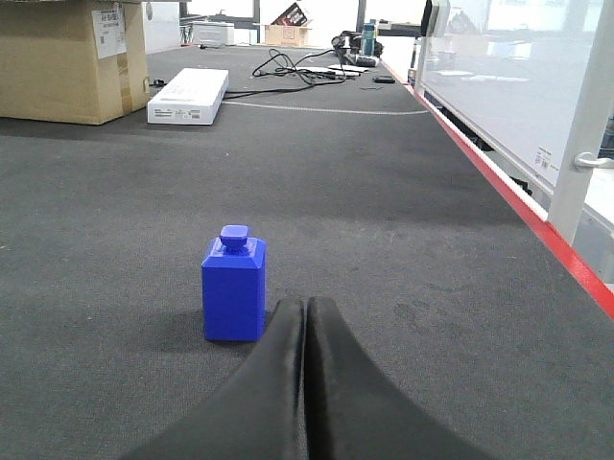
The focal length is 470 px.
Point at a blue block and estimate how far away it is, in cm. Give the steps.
Pixel: (235, 287)
Edges: (234, 225), (234, 340)
Size in pixels = 340 - 225 = 115 px
Physical size ≈ 9.4 cm
Depth = focal length × physical size / size in pixels = 470 × 9.4 / 115 = 38.4 cm
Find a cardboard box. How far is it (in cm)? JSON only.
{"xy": [66, 57], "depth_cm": 96.1}
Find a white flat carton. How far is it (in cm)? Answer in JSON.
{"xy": [187, 97], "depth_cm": 111.9}
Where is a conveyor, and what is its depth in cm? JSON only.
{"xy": [413, 240], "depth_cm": 57.9}
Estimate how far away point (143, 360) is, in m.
0.36
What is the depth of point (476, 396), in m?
0.34
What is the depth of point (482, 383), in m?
0.36
